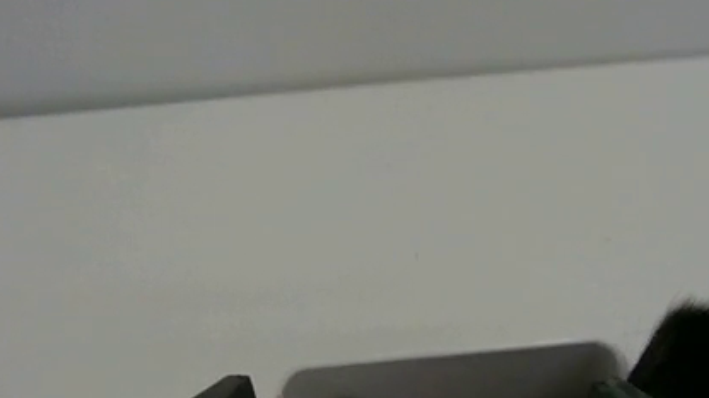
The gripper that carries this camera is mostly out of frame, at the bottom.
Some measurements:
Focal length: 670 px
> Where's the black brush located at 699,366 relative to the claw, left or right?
Right.
